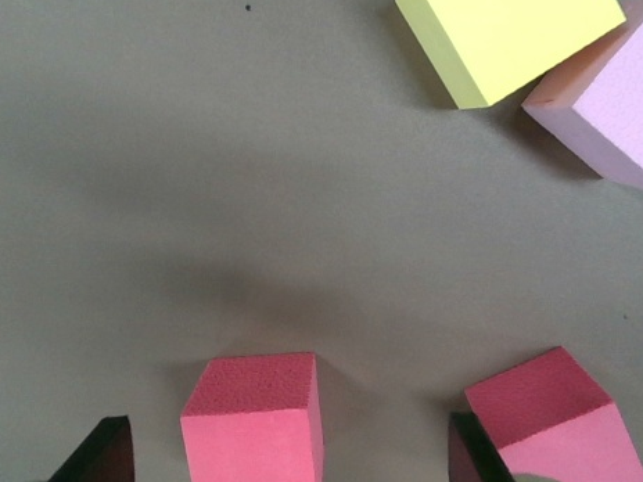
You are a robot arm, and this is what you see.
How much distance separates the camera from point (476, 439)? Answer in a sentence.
I'd estimate 13.1 cm.
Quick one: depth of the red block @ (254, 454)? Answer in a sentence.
I'd estimate 24.9 cm.
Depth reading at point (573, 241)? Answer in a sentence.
The camera is 28.0 cm from point (573, 241).
